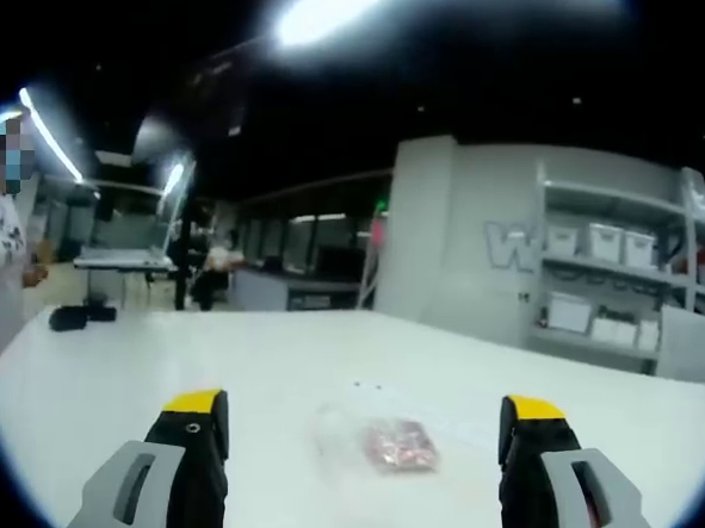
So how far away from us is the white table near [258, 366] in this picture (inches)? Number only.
14.5
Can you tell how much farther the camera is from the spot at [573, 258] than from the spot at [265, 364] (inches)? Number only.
38.0
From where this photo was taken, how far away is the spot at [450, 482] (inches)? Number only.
6.1
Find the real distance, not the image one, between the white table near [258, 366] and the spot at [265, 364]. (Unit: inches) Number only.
0.7
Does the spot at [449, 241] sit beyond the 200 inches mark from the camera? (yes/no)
no
